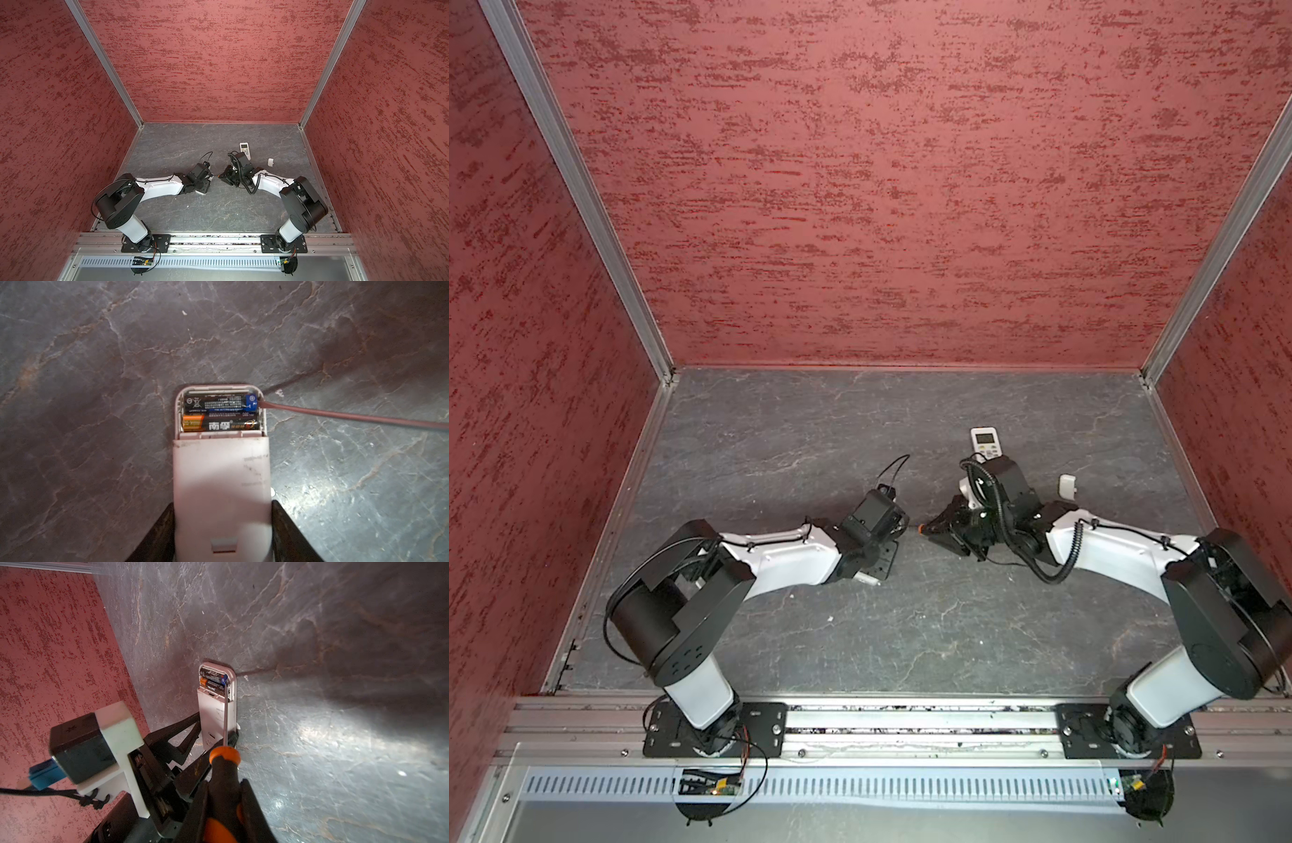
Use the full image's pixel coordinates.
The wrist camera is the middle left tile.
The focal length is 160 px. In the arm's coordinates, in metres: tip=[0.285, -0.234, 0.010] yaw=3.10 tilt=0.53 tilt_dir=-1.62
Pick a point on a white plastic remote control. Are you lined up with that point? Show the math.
White plastic remote control: pixel (221, 475)
Where the gripper would land: (221, 512)
Error right in the picture ≈ -0.001 m
Error up in the picture ≈ 0.023 m
Picture right, in the arm's axes = (cos(yaw), sin(yaw)) = (cos(3.10), sin(3.10)) = (-0.999, 0.042)
Picture up, in the arm's axes = (-sin(yaw), cos(yaw)) = (-0.042, -0.999)
Move = error right × picture right + error up × picture up = -0.001 × (-0.999, 0.042) + 0.023 × (-0.042, -0.999) = (0.000, -0.023) m
Goal = tip + move = (0.285, -0.234) + (0.000, -0.023) = (0.285, -0.257) m
Distance to move = √(0.000² + (-0.023)²) = 0.023 m
Lined up (within 0.02 m)? 0.023 ≥ 0.02, so no
